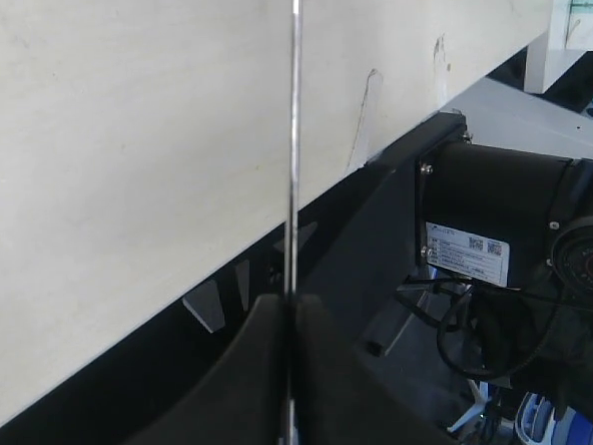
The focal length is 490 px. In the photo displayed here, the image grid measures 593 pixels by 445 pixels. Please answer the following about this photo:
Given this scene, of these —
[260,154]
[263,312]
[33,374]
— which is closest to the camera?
[263,312]

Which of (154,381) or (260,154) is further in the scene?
(154,381)

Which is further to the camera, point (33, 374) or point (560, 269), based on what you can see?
point (560, 269)

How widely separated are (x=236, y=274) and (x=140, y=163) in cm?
23.4

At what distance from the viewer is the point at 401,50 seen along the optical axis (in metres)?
0.340

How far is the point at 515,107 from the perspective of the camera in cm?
130.5

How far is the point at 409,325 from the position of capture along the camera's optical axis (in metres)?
2.413

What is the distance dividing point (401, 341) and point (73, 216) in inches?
91.65

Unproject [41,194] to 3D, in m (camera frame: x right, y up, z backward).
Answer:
(-0.087, 0.009, -0.167)

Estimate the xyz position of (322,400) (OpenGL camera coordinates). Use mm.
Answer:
(4, -26, -75)

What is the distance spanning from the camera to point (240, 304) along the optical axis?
44.0 cm

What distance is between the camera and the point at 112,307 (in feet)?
0.651

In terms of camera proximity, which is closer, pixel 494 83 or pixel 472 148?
pixel 472 148

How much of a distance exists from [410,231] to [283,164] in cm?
13.9

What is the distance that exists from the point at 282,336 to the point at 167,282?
0.133 meters

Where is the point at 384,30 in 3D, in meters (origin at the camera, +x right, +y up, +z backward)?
(0.057, 0.125, -0.318)

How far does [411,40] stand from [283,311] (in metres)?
0.297

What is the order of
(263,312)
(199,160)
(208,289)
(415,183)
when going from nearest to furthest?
1. (263,312)
2. (199,160)
3. (415,183)
4. (208,289)

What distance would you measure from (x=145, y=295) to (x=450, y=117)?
278 mm

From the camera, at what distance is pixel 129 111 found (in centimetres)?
18.6

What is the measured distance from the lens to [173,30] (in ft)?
0.639

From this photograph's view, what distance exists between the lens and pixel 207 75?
0.212 metres

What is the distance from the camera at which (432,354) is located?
2738 mm
